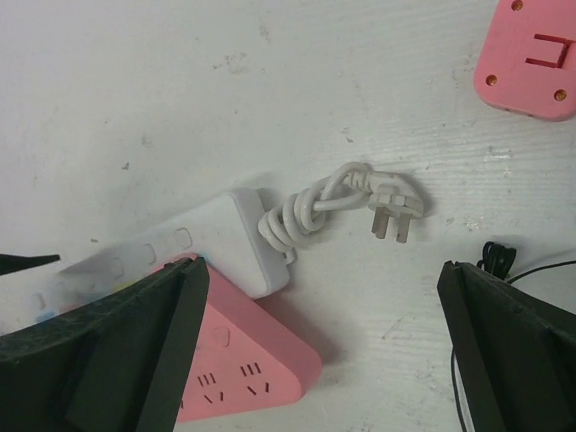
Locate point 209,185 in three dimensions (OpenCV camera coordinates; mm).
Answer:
(-64, -26, 372)

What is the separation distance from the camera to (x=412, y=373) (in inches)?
10.97

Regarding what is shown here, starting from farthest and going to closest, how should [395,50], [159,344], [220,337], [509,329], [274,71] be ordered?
[274,71] > [220,337] > [395,50] > [159,344] > [509,329]

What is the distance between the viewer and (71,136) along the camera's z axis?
479 millimetres

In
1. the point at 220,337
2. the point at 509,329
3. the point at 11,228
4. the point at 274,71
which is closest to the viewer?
the point at 509,329

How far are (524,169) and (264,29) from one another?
0.213m

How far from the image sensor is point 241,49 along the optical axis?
343mm

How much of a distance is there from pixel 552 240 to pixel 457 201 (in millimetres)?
57

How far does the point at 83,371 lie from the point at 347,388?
0.259m

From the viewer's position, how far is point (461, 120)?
25.1 cm

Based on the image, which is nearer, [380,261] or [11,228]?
[380,261]

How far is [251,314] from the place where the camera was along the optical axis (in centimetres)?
29.6

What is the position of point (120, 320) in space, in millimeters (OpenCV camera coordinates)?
(-35, 22, 94)

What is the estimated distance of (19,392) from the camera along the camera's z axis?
0.211 feet

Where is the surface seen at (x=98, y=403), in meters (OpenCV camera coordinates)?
(-0.035, 0.035, 0.085)

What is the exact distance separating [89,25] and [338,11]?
0.284 m

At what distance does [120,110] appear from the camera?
0.430 meters

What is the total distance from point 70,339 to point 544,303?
9.9cm

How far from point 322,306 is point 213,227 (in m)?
0.098

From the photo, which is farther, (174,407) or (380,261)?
(380,261)

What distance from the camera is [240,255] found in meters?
0.312

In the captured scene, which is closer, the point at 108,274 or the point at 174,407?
the point at 174,407

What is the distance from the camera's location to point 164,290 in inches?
4.62
